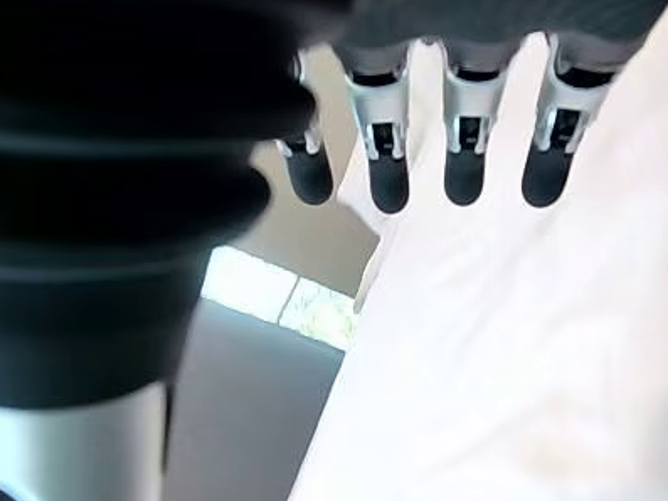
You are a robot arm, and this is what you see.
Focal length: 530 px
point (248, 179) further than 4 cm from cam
Yes

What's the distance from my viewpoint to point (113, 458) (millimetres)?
Somewhere near 71 mm.

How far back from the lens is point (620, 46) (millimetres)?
Its depth is about 95 mm.

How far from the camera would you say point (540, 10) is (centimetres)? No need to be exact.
I'd say 8 cm.

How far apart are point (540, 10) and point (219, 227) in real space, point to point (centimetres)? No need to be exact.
Estimated: 6 cm.

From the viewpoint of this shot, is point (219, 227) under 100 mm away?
Yes

